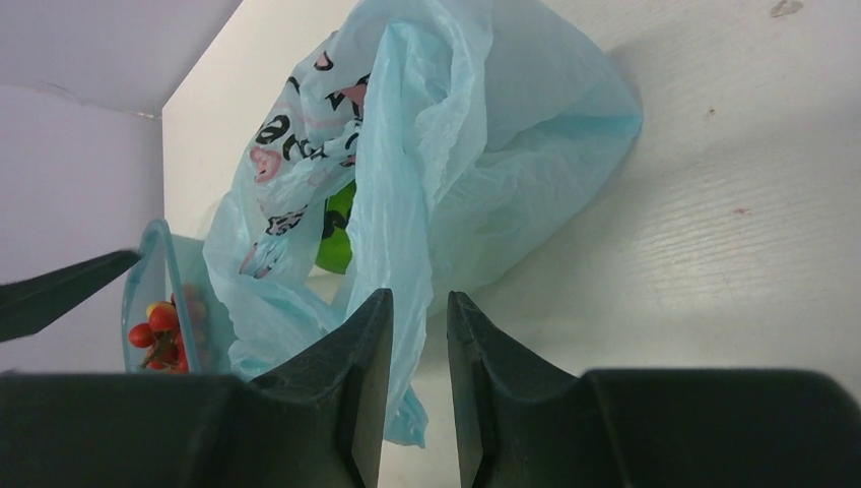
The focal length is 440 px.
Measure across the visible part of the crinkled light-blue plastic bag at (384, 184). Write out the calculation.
Actual span ~ 17.9 cm
Edge pixels: (273, 107), (506, 270)
Apparent span = sqrt((506 - 273)**2 + (270 - 107)**2) = 284 px
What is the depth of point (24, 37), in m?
0.668
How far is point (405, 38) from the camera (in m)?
0.194
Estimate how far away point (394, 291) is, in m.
0.180
